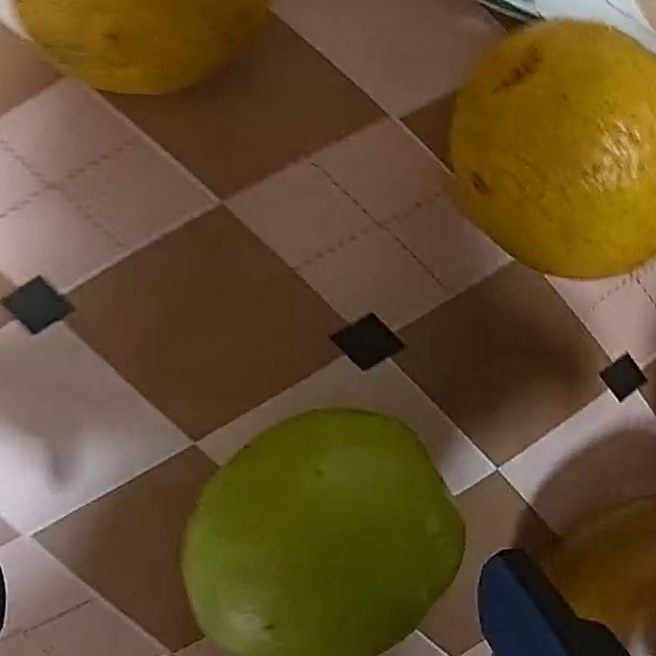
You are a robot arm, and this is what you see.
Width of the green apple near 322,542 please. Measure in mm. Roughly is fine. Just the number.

58

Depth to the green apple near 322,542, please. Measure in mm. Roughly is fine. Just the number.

114

